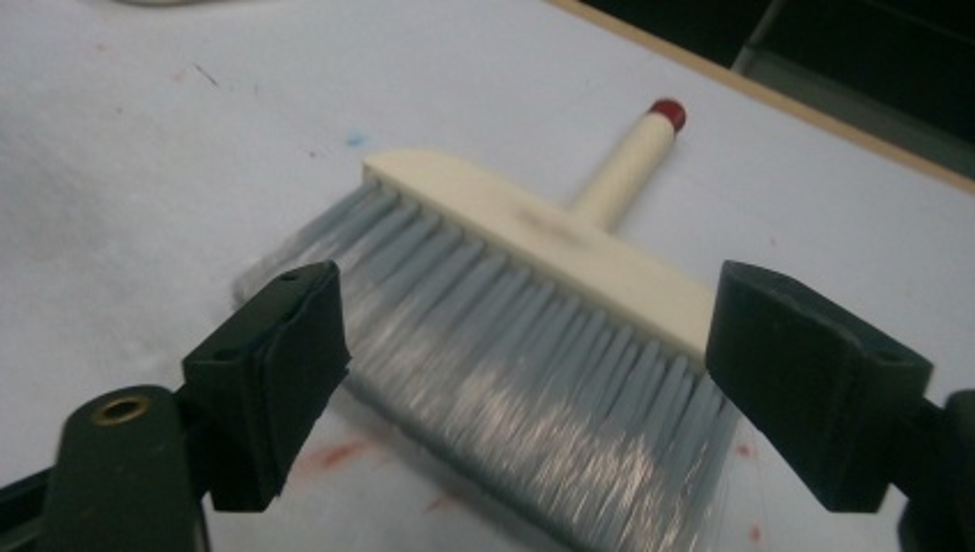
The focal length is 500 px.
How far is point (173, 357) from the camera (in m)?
0.145
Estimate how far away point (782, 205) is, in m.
0.272
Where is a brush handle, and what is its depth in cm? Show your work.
Position in the image: (635, 159)
Edges: (614, 150), (649, 176)
Apparent size = √((649 − 614)² + (176 − 150)²) = 44 px
Actual size ≈ 2.1 cm
Depth = focal length × actual size / apparent size = 500 × 2.1 / 44 = 23.9 cm
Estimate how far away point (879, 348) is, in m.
0.066
